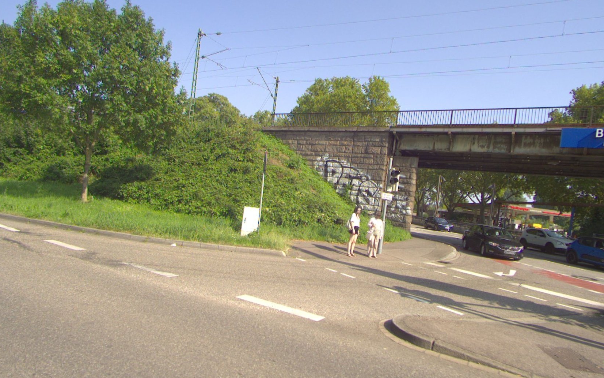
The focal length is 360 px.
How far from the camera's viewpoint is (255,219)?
1286cm

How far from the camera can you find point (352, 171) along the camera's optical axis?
922 inches

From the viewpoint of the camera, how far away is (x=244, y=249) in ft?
34.7

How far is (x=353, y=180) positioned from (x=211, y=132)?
31.3 feet

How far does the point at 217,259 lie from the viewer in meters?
9.08

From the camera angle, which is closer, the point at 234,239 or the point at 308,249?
the point at 234,239

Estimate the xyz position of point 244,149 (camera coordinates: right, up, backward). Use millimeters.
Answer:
(-3371, 2209, -21584)

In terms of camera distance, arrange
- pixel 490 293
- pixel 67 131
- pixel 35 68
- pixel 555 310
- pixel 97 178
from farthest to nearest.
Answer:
pixel 97 178 → pixel 67 131 → pixel 35 68 → pixel 490 293 → pixel 555 310

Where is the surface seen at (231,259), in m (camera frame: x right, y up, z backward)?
(-1.81, -1.74, -9.26)

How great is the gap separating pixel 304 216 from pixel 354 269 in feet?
21.7

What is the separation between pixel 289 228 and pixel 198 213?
3.85m

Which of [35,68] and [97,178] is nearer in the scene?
[35,68]

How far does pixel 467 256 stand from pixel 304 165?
12.5 m

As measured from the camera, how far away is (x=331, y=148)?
24.3m

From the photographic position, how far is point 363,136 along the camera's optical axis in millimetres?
23208

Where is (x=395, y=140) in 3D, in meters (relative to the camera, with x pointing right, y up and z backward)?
(5.95, 2.95, -22.89)

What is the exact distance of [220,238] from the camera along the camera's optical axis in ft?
35.9

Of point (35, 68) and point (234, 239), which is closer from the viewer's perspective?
point (234, 239)

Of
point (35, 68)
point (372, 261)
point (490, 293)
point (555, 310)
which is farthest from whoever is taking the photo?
point (35, 68)

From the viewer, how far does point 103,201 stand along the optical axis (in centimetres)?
1698

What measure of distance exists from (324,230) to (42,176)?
19773 millimetres

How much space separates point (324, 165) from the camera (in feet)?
80.6

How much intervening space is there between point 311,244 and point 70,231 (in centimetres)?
773
